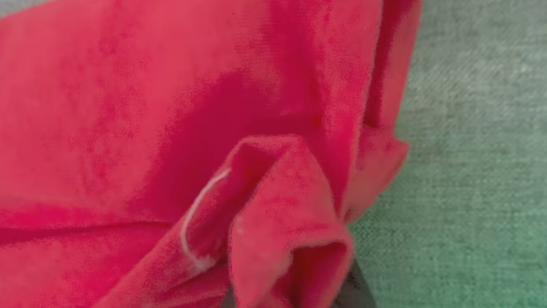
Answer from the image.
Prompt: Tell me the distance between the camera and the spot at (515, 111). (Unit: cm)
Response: Roughly 8.1 cm

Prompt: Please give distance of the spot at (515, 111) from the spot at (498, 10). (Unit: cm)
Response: Roughly 2.0 cm

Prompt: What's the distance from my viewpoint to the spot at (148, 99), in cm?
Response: Roughly 9.1 cm

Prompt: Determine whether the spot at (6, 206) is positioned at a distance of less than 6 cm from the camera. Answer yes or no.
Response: No

